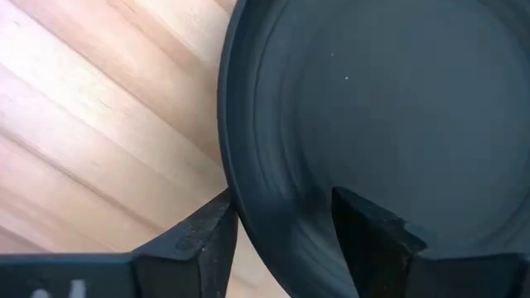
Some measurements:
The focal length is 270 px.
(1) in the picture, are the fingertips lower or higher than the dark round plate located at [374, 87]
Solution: lower
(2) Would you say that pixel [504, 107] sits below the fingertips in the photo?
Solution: no
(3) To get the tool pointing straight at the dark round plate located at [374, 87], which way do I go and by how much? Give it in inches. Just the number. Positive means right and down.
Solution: [1.6, -1.6]
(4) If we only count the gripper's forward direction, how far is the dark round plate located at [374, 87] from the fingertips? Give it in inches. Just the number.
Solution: 1.2
